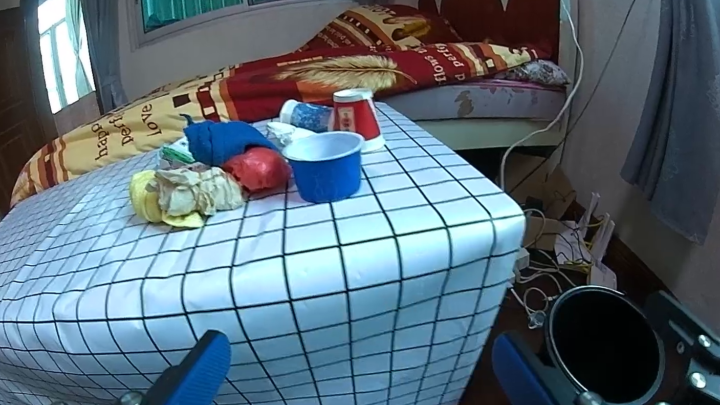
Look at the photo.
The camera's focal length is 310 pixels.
Depth reading at the blue cup near (326, 161)? Report lengths in cm.
Answer:
28.2 cm
How wide should I open the fingers to get around the blue cup near (326, 161)? Report lengths in cm.
Answer:
6.6 cm
I want the one farther from the camera, the grid-patterned bed sheet near (357, 311) or the black trash bin near (602, 341).
Answer:
the black trash bin
